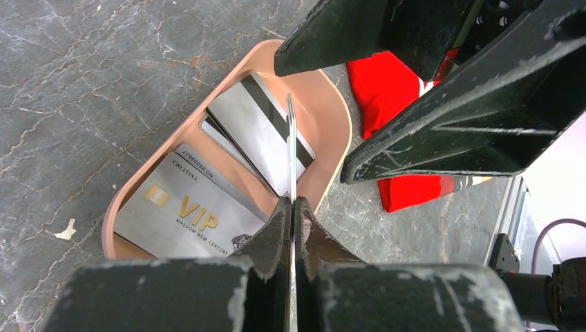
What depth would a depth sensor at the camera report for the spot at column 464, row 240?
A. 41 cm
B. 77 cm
A

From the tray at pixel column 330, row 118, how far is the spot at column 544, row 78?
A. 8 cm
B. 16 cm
B

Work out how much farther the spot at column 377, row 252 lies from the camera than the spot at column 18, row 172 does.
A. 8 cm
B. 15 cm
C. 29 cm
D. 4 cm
B

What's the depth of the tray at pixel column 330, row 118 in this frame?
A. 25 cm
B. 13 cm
A

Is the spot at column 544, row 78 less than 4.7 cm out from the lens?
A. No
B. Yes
A

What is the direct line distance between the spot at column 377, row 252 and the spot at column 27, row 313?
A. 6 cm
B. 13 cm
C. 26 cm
C

